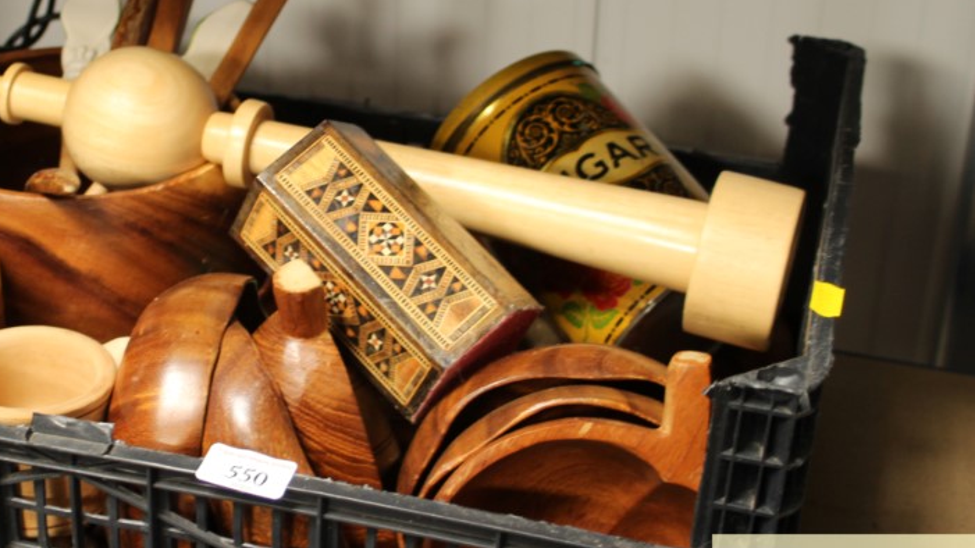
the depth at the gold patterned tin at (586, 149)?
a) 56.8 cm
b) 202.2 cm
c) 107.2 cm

c

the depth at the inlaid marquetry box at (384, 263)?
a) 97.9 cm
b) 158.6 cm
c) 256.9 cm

a

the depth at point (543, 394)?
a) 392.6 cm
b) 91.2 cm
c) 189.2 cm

b

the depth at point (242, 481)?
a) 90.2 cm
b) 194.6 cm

a

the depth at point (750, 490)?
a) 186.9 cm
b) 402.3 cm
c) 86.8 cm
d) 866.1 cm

c

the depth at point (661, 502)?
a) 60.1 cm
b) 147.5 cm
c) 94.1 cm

c

